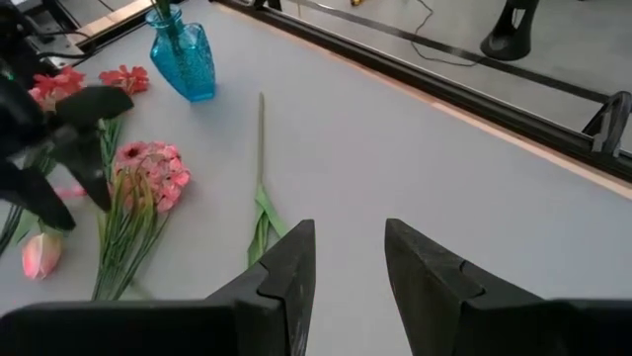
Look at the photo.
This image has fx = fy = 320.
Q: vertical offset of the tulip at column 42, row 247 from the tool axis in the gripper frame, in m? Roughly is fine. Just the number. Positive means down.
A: 0.14
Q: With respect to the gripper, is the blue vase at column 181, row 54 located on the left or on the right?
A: left
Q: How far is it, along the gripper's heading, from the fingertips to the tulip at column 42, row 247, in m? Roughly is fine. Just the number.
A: 0.20
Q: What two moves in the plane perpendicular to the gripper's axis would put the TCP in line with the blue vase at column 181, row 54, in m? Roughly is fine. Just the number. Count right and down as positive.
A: (-0.20, -0.06)
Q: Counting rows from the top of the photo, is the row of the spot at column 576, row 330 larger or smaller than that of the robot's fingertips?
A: Larger
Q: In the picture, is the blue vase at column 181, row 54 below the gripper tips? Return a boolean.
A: False
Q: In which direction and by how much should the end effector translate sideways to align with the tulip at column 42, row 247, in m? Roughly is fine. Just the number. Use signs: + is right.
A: -0.32
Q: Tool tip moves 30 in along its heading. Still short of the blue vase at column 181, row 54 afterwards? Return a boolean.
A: False
